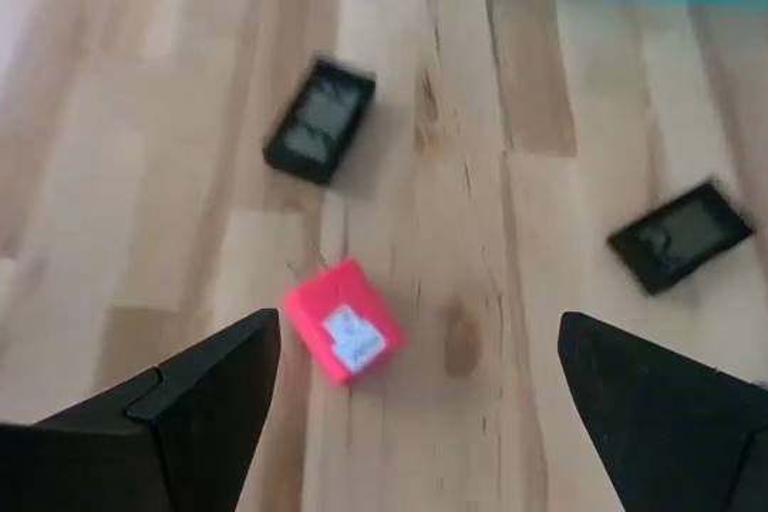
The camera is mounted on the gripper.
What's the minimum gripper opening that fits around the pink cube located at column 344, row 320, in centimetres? ~3.3 cm
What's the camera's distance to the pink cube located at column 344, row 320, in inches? ~6.7 in
